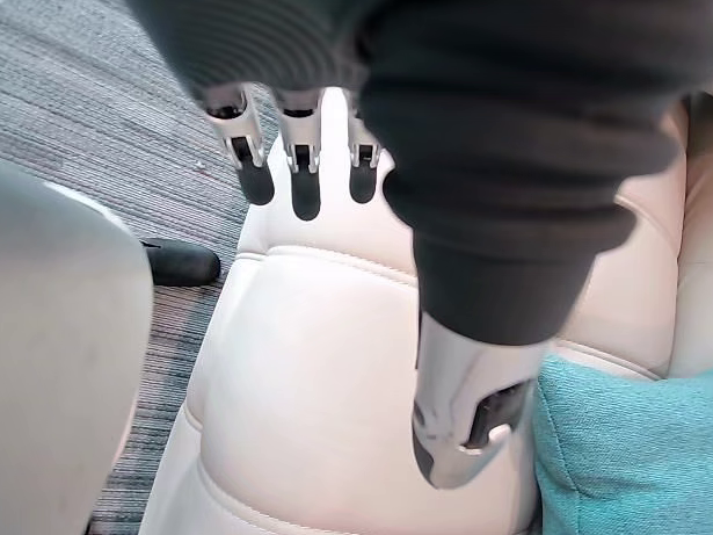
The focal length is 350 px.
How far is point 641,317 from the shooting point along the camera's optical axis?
14.79 inches

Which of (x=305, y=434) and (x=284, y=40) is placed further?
(x=305, y=434)

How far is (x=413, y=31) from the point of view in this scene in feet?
0.169

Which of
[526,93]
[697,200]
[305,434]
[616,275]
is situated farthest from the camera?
[697,200]

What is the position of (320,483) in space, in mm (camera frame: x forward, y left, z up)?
(235, 24, -145)

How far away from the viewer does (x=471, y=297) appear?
6.2cm

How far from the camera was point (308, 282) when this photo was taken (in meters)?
0.286

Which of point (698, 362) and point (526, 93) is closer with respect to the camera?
point (526, 93)

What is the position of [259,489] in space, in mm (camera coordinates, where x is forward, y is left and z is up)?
(251, 70, -159)

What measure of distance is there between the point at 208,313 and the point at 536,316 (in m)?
0.591

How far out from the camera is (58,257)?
156 millimetres

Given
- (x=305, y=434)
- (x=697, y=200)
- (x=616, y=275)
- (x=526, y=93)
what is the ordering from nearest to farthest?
(x=526, y=93) → (x=305, y=434) → (x=616, y=275) → (x=697, y=200)

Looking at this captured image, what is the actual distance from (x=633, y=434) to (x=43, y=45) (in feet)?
2.783

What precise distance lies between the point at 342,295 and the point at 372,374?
62 millimetres

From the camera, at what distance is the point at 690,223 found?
451 millimetres

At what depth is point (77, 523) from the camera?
17.2 cm

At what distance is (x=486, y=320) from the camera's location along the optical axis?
62 millimetres

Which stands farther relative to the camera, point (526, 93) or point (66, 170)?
point (66, 170)

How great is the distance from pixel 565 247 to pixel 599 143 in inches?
0.61

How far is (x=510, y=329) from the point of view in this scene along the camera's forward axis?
0.062 m

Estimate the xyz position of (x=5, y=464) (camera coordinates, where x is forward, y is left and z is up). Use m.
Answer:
(0.141, 0.142, -0.080)

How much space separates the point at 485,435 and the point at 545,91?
70 millimetres

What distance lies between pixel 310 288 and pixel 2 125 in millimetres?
549
